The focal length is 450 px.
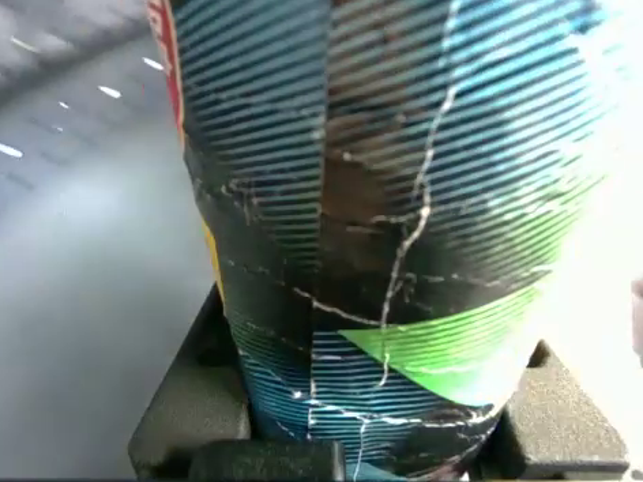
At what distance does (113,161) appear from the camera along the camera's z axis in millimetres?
282

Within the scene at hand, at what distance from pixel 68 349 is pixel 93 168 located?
0.116 meters

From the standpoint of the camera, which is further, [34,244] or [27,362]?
[34,244]

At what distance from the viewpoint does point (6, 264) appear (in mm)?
225

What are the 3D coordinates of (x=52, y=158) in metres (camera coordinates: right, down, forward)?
(-0.148, -0.045, 0.247)

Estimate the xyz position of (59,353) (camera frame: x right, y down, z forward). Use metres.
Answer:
(-0.120, 0.052, 0.203)

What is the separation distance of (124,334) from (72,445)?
2.07 inches

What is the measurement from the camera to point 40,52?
232mm

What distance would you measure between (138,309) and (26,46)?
0.144 m

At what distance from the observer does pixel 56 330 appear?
0.211 meters

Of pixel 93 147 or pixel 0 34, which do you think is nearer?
pixel 0 34

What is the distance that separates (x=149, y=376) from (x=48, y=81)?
0.548ft

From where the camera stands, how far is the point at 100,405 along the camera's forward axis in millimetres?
189

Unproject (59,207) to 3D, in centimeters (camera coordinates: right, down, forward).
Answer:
(-14.7, -1.9, 25.1)

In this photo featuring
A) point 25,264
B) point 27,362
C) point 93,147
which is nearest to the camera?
point 27,362

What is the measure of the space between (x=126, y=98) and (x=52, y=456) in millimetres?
209

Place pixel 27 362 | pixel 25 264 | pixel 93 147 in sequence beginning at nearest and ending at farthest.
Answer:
pixel 27 362 → pixel 25 264 → pixel 93 147

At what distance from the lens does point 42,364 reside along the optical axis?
19.9 cm

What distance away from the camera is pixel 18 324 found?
0.686 feet

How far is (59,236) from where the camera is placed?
0.243 metres

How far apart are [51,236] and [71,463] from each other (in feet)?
0.404

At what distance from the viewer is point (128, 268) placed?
0.241 metres
